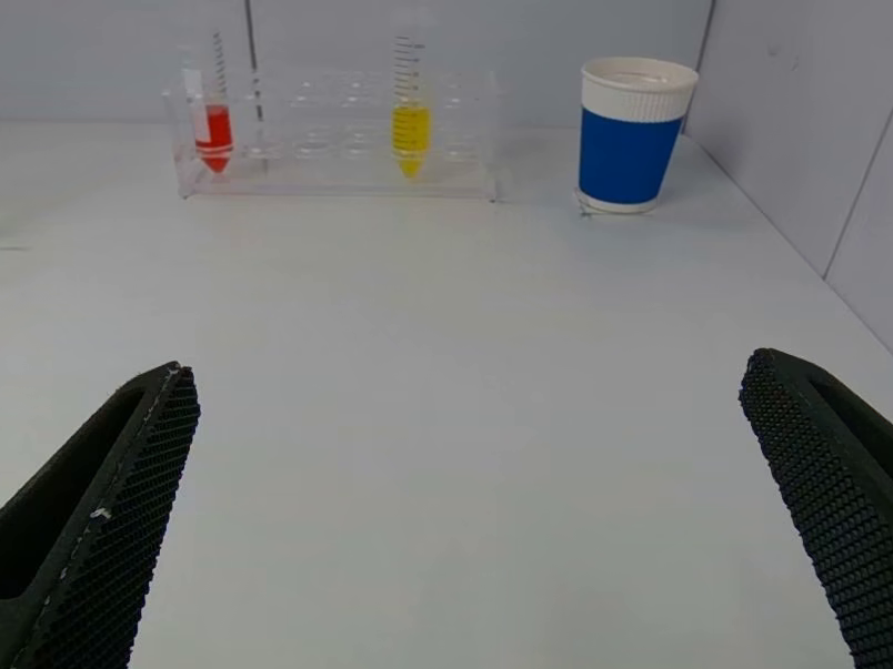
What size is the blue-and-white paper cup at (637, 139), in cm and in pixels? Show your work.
Physical span ~ 11.0 cm
Opposite edges: (635, 212), (640, 58)
Span in pixels = sqrt((640 - 635)**2 + (212 - 58)**2) = 154 px
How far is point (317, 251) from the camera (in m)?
0.474
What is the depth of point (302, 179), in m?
0.548
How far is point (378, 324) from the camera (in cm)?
40.5
